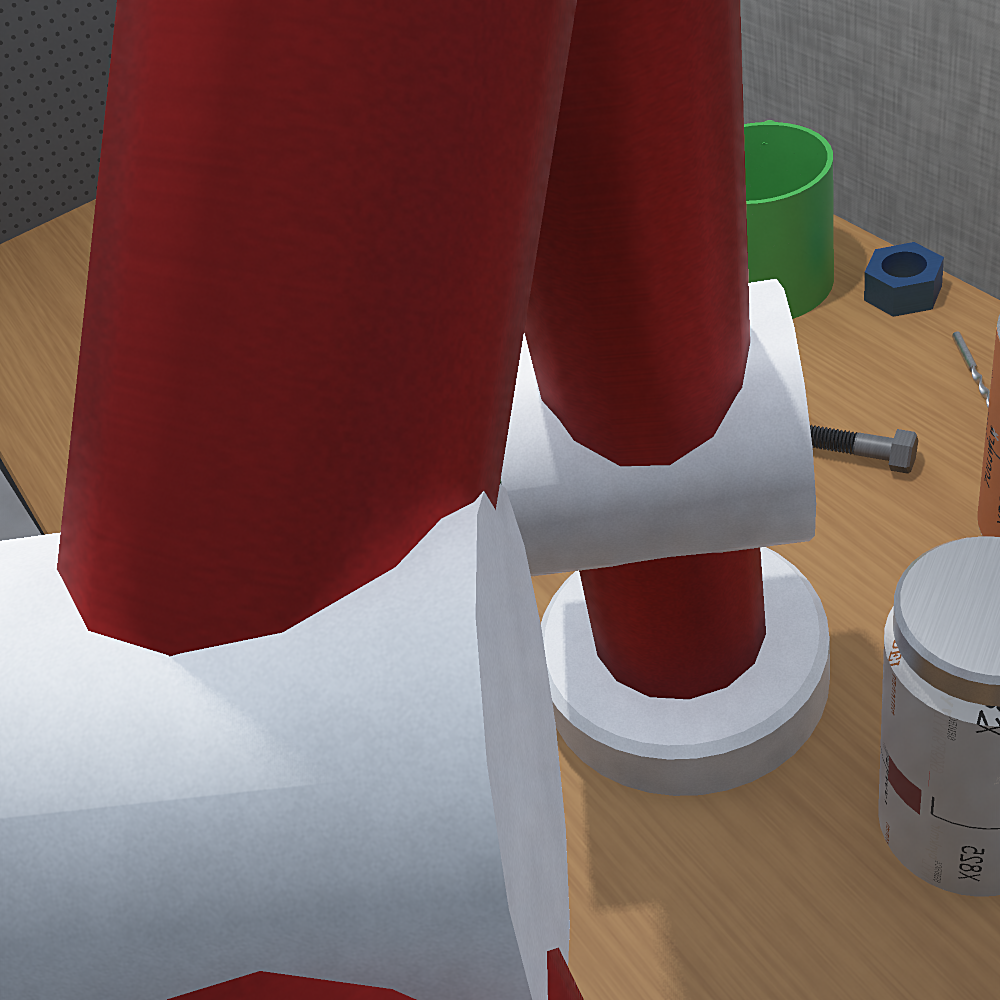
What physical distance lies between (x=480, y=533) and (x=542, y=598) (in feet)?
1.406

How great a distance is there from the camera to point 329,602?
19.7 cm

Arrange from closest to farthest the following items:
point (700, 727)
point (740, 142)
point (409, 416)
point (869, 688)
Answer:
point (409, 416) → point (740, 142) → point (700, 727) → point (869, 688)

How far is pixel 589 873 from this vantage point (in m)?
0.523

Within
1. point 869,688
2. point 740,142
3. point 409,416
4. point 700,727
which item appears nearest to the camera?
point 409,416

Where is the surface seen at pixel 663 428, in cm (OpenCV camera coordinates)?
(5.2, -2.3, 41.3)

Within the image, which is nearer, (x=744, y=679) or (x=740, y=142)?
(x=740, y=142)

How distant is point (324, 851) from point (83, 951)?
4.1cm

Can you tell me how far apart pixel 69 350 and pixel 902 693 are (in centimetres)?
62.7

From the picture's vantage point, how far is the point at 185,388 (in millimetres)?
190

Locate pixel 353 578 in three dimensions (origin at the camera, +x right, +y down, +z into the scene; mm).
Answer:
(-22, 12, 197)

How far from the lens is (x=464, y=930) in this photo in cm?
18.7

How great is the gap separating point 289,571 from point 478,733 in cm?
3.7

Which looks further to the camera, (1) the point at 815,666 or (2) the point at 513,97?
(1) the point at 815,666

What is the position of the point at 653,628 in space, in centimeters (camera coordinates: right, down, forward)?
(6.0, 5.0, 50.2)

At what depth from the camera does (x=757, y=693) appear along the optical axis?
20.76 inches

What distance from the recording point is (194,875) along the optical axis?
0.189m

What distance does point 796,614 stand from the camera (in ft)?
1.810

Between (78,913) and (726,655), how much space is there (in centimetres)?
36.1

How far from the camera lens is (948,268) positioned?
121.3 centimetres

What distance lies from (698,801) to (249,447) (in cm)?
39.0

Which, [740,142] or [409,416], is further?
[740,142]

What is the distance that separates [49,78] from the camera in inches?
36.95
